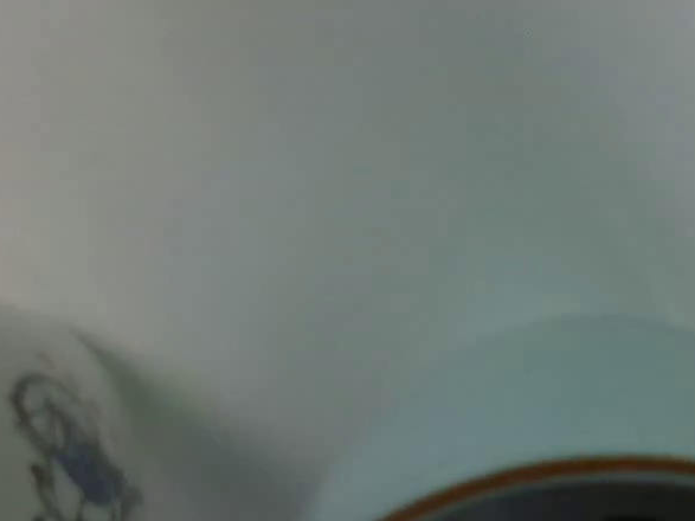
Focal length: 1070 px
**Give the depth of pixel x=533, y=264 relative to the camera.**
That's 16.6 centimetres.

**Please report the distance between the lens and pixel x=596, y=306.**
It's 16.7 centimetres away.

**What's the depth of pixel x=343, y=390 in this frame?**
It's about 17.6 centimetres away.

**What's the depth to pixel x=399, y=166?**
16.5 centimetres from the camera.

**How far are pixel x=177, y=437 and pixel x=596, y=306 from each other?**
Around 7.2 centimetres, point to point.

